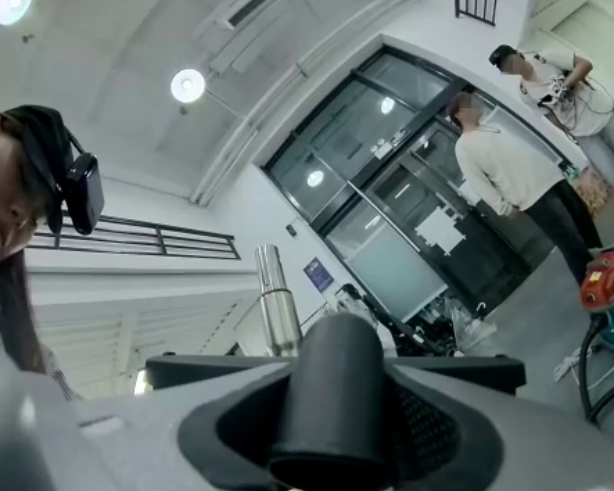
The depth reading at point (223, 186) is 13ft.
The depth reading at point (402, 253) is 9ft.
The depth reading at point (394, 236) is 9ft.
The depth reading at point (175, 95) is 9ft.
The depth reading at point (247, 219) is 12ft.
